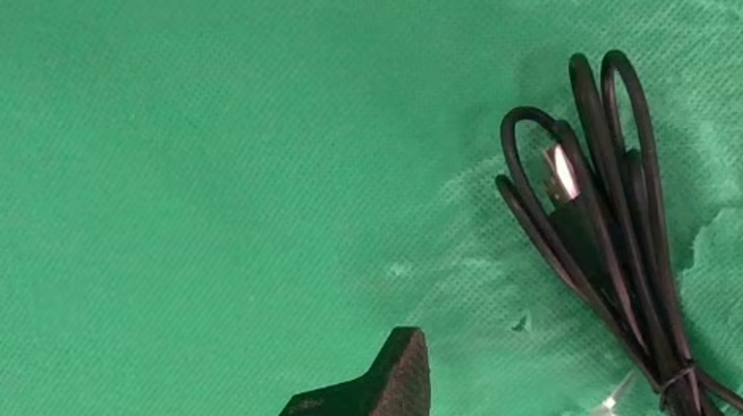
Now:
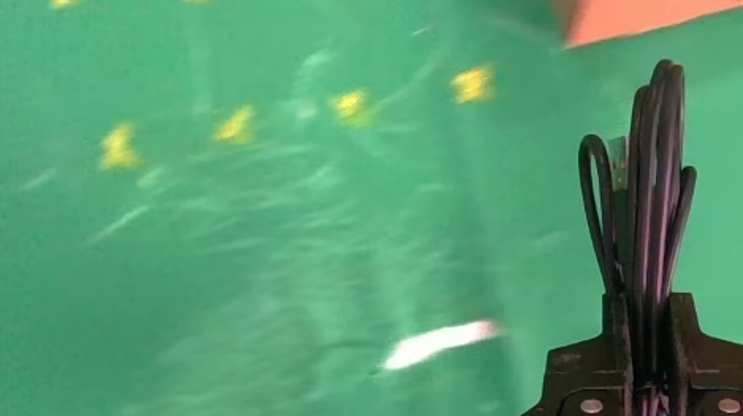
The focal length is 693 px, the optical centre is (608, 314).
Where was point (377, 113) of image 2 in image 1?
out of view
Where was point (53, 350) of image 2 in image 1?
[287, 158]
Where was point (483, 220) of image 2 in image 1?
out of view
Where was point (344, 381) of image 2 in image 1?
[735, 270]
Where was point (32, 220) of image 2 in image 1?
out of view
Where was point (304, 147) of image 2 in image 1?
out of view
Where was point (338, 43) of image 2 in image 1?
out of view
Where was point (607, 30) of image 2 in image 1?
out of view
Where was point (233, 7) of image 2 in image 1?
out of view
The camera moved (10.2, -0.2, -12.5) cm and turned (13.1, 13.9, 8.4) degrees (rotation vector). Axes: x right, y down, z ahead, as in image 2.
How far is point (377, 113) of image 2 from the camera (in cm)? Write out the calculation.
Same point in image 1: out of view, so can't triangulate
Estimated depth ≈ 29.7 cm
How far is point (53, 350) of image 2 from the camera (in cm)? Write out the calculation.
Same point in image 1: (287, 158)
Lens distortion: too large to triangulate
Estimated depth ≈ 25.9 cm
